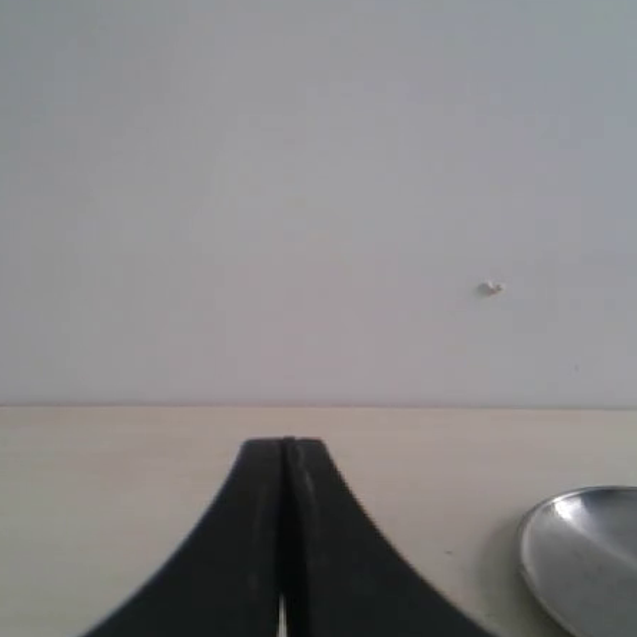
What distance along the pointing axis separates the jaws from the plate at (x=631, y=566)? 10.4 inches in the pointing direction.
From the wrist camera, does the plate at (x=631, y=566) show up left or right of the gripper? My answer: right.
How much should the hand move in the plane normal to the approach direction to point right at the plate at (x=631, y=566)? The gripper should go 8.7 inches to the right and 9.7 inches down.
